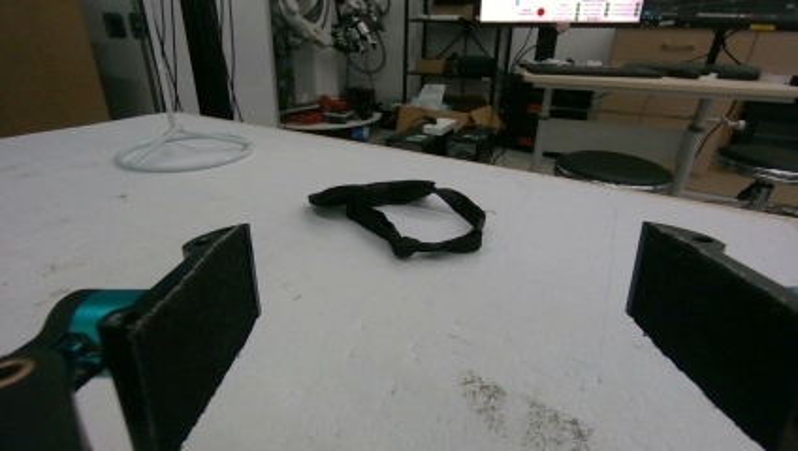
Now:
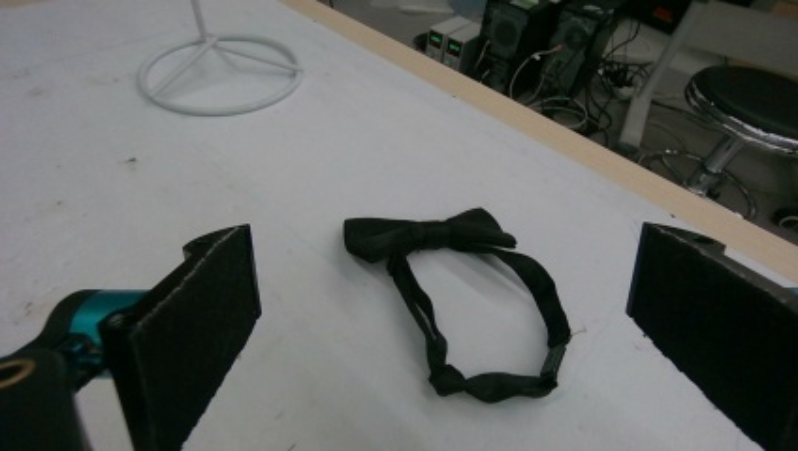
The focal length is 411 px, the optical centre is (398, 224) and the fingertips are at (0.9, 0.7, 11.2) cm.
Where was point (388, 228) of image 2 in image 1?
[342, 190]
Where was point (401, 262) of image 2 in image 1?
[357, 203]
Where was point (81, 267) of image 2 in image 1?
[93, 246]
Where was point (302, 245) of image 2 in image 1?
[277, 215]
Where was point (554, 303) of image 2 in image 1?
[470, 206]
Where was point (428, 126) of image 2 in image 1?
[357, 159]
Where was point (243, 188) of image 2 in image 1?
[221, 198]
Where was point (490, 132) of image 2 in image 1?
[404, 156]
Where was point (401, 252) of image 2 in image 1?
[355, 197]
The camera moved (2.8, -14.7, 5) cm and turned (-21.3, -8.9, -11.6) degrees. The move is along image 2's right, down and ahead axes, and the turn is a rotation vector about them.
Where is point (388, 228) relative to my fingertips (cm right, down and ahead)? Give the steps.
Same point in image 1: (342, 190)
Lens distortion: small
Without the rotation = (342, 190) rotated by (21.3, 8.9, 11.6) degrees = (429, 20)
Disparity in y = 20 - 228 = -208 px
Pixels from centre = 20 - 224 = -204 px
Depth = (focal length · move down - pixels from centre · move ahead) / disparity = (411 · (-14.7) - (-204) · 5) / (-208) = (-6041.7 - (-1020)) / (-208) = -5021.7 / (-208) = 24.1 cm
Right of the camera = (x - centre x) · depth / focal length = (388 - 398) · 24.1 / 411 = -0.6 cm
Down from the camera = (y - centre y) · depth / focal length = (228 - 224) · 24.1 / 411 = 0.2 cm
From the fingertips = (right, down, depth) - fingertips = (-0.6, 0.2, 24.1) - (0.9, 0.7, 11.2) = (-1.5, -0.5, 12.9) cm
Between the fingers? no
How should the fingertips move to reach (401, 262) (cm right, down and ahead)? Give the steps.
Same point in image 1: (357, 203)
Lens distortion: small
Without the rotation = (357, 203) rotated by (21.3, 8.9, 11.6) degrees = (443, 38)
Disparity in y = 38 - 262 = -224 px
Pixels from centre = 38 - 224 = -186 px
Depth = (focal length · move down - pixels from centre · move ahead) / disparity = (411 · (-14.7) - (-186) · 5) / (-224) = (-6041.7 - (-930)) / (-224) = -5111.7 / (-224) = 22.8 cm
Right of the camera = (x - centre x) · depth / focal length = (401 - 398) · 22.8 / 411 = 0.2 cm
Down from the camera = (y - centre y) · depth / focal length = (262 - 224) · 22.8 / 411 = 2.1 cm
From the fingertips = (right, down, depth) - fingertips = (0.2, 2.1, 22.8) - (0.9, 0.7, 11.2) = (-0.7, 1.4, 11.6) cm
Between the fingers? no
